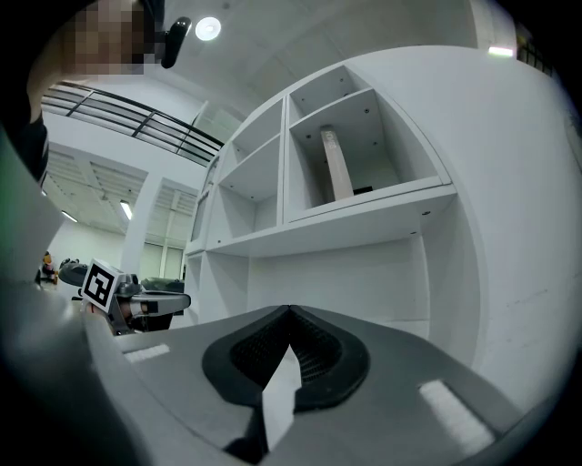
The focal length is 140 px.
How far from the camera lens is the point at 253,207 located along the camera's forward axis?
0.758 m

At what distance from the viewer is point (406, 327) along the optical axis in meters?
0.271

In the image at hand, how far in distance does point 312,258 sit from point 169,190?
296.1 centimetres

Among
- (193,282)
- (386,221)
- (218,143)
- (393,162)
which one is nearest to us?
(386,221)

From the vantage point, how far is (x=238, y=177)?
573 millimetres

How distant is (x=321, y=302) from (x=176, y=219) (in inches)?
170.35

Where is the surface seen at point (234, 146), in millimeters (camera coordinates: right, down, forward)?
(-336, -528, 709)

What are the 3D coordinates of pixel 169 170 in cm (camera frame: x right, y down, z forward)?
(-180.9, -96.6, 155.6)

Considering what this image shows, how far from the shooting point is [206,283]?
48.5 centimetres

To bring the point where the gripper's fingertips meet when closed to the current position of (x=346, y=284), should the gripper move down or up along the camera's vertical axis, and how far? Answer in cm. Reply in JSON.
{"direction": "down", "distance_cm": 10.4}

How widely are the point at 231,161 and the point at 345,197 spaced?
69.5 centimetres

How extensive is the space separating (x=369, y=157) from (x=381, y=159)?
0.045 m

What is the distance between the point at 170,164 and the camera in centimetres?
156.3

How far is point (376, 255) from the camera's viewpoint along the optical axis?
1.226ft

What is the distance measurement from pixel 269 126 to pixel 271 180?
33.1cm

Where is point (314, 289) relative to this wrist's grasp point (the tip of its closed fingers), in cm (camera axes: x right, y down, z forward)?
(9.2, 14.2, 35.8)

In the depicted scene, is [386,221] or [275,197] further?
[275,197]

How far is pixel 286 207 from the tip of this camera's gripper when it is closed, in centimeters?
20.9

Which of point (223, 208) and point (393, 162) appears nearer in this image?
point (393, 162)

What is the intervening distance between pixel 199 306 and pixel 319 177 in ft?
2.208

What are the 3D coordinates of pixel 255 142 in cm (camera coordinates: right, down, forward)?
(-20.8, -54.8, 71.1)

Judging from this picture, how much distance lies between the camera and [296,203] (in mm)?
306

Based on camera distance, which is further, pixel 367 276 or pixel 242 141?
pixel 242 141

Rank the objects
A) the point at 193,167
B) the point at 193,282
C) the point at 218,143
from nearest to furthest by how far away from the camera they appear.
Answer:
the point at 193,282
the point at 193,167
the point at 218,143

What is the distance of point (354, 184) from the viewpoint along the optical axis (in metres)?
0.440

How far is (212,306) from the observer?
0.477 meters

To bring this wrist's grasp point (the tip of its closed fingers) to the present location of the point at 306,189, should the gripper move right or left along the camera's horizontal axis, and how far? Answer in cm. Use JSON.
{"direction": "right", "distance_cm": 5.2}
